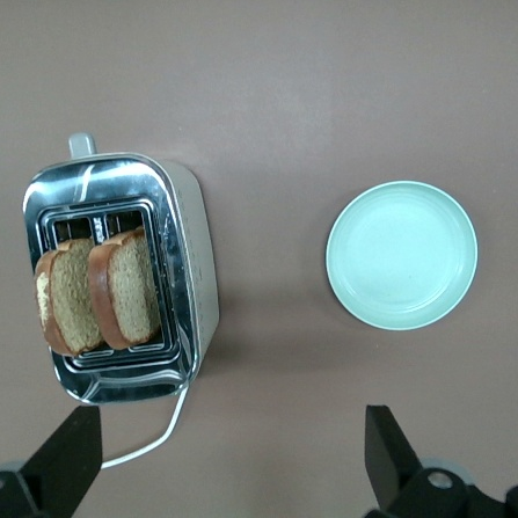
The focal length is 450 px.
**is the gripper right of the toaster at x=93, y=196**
Yes.

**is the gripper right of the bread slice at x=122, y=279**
Yes.

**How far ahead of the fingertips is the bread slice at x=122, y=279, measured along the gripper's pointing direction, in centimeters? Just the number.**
25.2

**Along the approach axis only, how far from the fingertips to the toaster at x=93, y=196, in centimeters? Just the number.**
27.0

